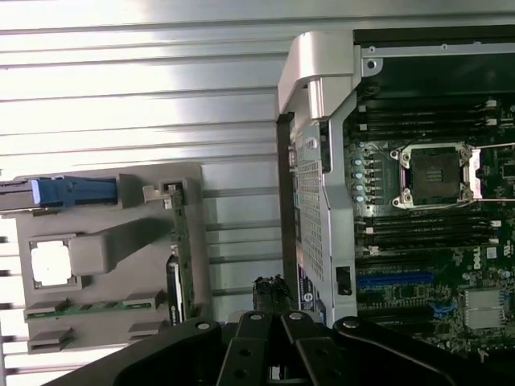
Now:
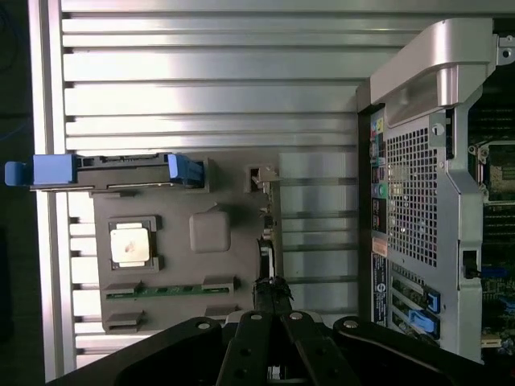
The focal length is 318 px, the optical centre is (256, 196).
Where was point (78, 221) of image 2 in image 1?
[5, 240]
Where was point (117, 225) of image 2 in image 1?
[38, 244]
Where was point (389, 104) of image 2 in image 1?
[297, 113]
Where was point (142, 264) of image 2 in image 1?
[65, 282]
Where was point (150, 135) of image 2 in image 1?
[71, 152]
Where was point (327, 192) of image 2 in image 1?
[254, 202]
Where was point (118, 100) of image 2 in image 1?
[38, 117]
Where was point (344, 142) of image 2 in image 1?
[267, 151]
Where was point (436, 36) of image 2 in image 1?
[301, 49]
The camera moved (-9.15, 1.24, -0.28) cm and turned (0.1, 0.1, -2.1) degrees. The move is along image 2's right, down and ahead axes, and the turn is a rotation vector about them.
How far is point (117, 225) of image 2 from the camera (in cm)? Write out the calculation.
In image 1: (38, 244)
Lens distortion: small
Without the rotation = (38, 244) rotated by (-0.1, -0.1, 2.1) degrees = (36, 237)
Disparity in x = 36 - 117 = -81 px
Pixels from centre = 36 - 256 = -220 px
Depth = (focal length × move right - pixels from centre × move ahead) / disparity = (318 × (-9.15) - (-220) × (-0.28)) / (-81) = (-2909.7 - 61.6) / (-81) = -2971.3 / (-81) = 36.7 cm
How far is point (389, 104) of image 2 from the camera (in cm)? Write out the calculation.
In image 1: (297, 113)
Lens distortion: small
Without the rotation = (297, 113) rotated by (-0.1, -0.1, 2.1) degrees = (299, 115)
Disparity in x = 299 - 389 = -90 px
Pixels from centre = 299 - 256 = 43 px
Depth = (focal length × move right - pixels from centre × move ahead) / disparity = (318 × (-9.15) - 43 × (-0.28)) / (-90) = (-2909.7 - (-12.04)) / (-90) = -2897.66 / (-90) = 32.2 cm
